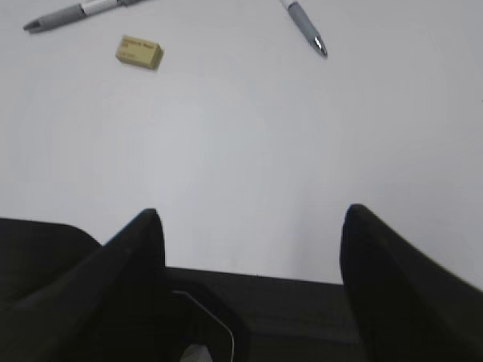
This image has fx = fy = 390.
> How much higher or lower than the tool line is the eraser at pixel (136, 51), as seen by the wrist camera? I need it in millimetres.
Up 15 millimeters.
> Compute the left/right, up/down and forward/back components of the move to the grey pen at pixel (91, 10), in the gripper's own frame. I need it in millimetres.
Left 138 millimeters, then up 45 millimeters, then forward 276 millimeters.
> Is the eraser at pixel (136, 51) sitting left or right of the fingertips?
Left.
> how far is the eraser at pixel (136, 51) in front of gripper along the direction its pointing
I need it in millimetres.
243 millimeters.
